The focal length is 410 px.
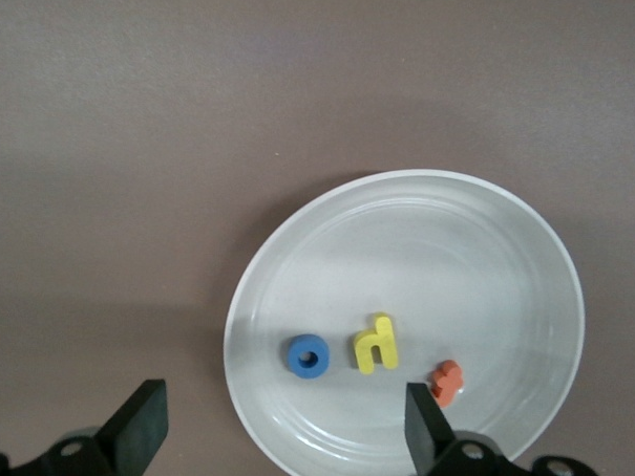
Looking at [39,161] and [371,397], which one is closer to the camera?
[39,161]

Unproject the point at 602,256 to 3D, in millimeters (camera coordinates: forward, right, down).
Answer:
(244, 173, 11)

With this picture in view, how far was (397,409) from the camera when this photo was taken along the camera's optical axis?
250 mm

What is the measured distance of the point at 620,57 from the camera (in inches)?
8.65

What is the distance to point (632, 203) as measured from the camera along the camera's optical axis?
0.780 feet

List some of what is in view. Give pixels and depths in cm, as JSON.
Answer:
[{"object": "round cream-beige plate", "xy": [524, 254], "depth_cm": 22.3}]

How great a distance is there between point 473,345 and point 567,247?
0.081m

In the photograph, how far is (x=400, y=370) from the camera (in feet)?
0.804

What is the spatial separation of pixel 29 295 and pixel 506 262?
0.886ft

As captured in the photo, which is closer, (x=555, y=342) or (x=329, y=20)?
(x=329, y=20)

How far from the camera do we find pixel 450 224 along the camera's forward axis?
224 mm

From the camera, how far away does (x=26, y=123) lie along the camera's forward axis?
0.681 feet

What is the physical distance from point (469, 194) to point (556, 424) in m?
0.176

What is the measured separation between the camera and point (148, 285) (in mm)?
230

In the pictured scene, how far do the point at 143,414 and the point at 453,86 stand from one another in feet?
0.685

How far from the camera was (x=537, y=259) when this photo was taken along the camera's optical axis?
222 millimetres

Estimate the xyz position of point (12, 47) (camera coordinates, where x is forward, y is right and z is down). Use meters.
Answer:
(0.200, -0.151, -0.094)

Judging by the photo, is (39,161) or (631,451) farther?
(631,451)
